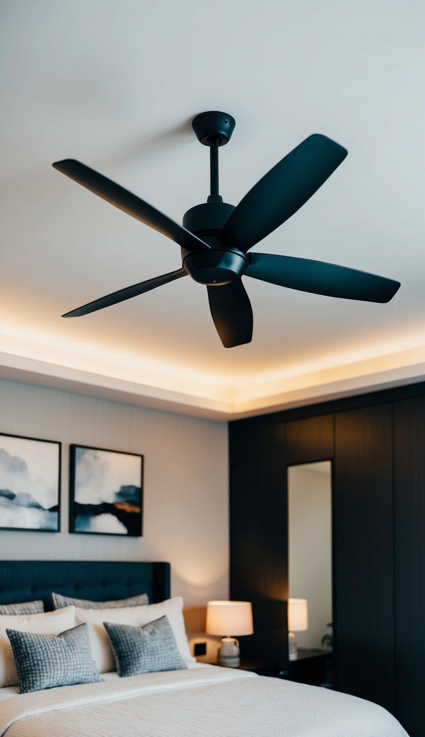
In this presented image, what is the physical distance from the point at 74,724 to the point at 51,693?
0.47 meters

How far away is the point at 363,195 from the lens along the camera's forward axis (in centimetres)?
260

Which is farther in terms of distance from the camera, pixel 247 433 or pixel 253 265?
pixel 247 433

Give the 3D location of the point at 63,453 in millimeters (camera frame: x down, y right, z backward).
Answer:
(541, -950, -4445)

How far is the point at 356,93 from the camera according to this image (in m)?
2.02

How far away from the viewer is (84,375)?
4.31m

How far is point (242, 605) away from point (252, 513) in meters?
0.71

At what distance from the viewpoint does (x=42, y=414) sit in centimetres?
438

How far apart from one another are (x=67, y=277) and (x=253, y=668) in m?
2.91

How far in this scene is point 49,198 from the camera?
2.59 meters

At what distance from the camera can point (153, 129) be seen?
7.19 ft

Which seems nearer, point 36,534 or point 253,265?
point 253,265

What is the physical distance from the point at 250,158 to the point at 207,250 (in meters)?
0.50

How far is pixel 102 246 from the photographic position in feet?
9.81

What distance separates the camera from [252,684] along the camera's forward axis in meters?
3.46

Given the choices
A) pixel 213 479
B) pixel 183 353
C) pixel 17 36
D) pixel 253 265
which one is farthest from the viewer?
pixel 213 479

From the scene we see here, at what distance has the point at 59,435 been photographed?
4441 millimetres

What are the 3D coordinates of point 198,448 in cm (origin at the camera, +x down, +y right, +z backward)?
(62, -11, -535)

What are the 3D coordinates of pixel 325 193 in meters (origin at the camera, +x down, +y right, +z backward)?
(-0.65, 0.42, -2.57)

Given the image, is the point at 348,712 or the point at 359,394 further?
the point at 359,394

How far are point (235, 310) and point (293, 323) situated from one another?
4.97 ft

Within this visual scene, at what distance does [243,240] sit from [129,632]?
8.38 feet

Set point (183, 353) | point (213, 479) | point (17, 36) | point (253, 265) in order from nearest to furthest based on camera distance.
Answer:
point (17, 36) → point (253, 265) → point (183, 353) → point (213, 479)
